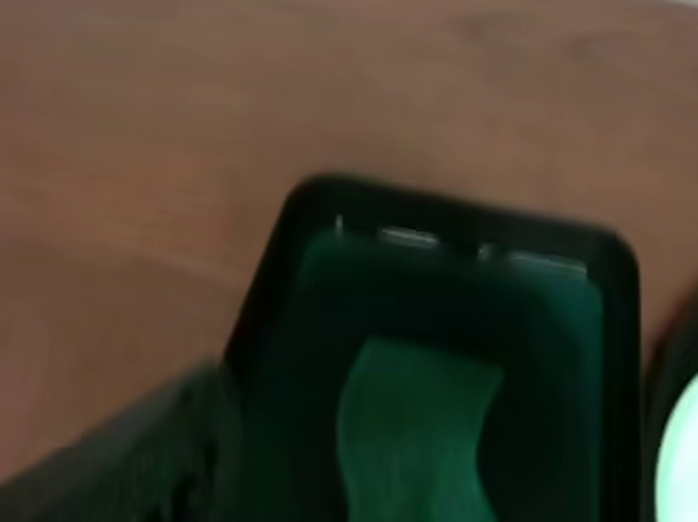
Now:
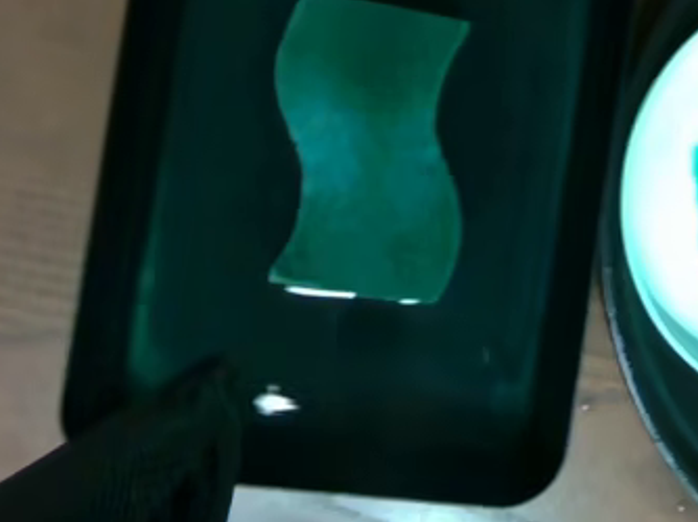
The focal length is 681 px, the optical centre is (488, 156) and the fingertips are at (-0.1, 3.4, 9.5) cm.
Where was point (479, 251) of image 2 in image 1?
out of view
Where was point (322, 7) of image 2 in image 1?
[381, 351]
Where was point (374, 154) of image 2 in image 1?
[421, 483]
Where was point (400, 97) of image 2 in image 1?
[446, 429]
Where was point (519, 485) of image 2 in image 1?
out of view
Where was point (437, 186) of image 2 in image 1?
out of view
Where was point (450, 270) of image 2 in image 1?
out of view
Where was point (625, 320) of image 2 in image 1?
out of view
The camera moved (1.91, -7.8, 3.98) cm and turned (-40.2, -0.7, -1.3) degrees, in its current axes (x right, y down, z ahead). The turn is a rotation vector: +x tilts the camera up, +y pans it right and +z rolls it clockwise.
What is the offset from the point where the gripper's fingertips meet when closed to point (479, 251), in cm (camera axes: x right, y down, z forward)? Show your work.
Match in image 1: out of view, so can't triangulate
Depth ≈ 29.8 cm
Right of the camera = (x − centre x) × depth ÷ focal length = (479 − 488) × 29.8 ÷ 681 = -0.4 cm
Down from the camera = (y − centre y) × depth ÷ focal length = (251 − 156) × 29.8 ÷ 681 = 4.2 cm
Offset = (right, down, depth) − fingertips = (-0.4, 4.2, 29.8) − (-0.1, 3.4, 9.5) = (-0.3, 0.8, 20.3) cm
Between the fingers? no
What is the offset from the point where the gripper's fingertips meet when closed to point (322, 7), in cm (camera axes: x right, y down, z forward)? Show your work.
Match in image 1: (381, 351)
Lens distortion: small
Without the rotation = (381, 351) rotated by (40.2, 0.7, 1.3) degrees = (385, -153)
Disparity in y = -153 − 7 = -160 px
Pixels from centre = -153 − 156 = -309 px
Depth = (focal length × move down − pixels from centre × move ahead) ÷ disparity = (681 × (-7.8) − (-309) × 3.98) ÷ (-160) = (-5311.8 − (-1229.82)) ÷ (-160) = -4081.98 ÷ (-160) = 25.5 cm
Right of the camera = (x − centre x) × depth ÷ focal length = (322 − 488) × 25.5 ÷ 681 = -6.2 cm
Down from the camera = (y − centre y) × depth ÷ focal length = (7 − 156) × 25.5 ÷ 681 = -5.6 cm
Offset = (right, down, depth) − fingertips = (-6.2, -5.6, 25.5) − (-0.1, 3.4, 9.5) = (-6.1, -9.0, 16.0) cm
Between the fingers? no
